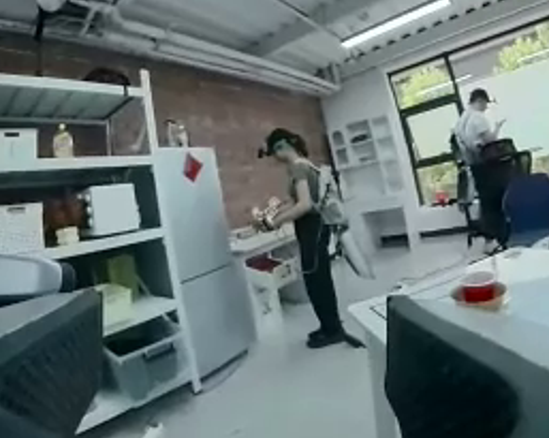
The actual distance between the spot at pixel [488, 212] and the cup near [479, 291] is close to 2.40 m.
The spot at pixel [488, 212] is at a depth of 2.54 m.
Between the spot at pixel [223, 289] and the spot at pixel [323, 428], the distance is 1.10 m.
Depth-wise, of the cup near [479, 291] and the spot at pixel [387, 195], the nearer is the cup near [479, 291].
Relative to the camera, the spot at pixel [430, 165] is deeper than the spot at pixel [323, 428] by 3.24 m.
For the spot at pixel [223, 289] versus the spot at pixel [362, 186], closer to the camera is the spot at pixel [223, 289].
